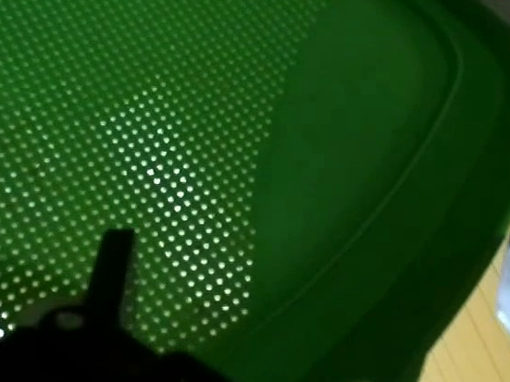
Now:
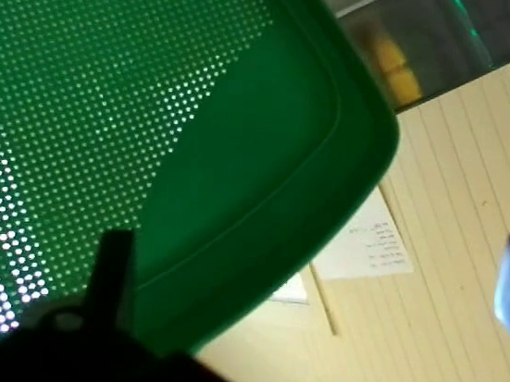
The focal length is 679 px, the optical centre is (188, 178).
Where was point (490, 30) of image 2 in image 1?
[496, 1]
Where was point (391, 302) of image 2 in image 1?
hidden
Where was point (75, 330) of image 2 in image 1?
on the gripper
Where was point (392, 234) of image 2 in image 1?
hidden
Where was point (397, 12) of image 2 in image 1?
out of view
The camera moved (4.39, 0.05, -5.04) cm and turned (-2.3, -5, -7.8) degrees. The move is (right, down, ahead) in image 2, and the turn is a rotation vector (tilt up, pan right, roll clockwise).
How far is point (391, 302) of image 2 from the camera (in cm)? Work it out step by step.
In image 1: hidden, so can't triangulate
Depth by eye ~ 212.4 cm
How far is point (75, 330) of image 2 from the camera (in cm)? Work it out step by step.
In image 1: it moves with the camera, so can't triangulate
Depth by eye ~ 11.2 cm
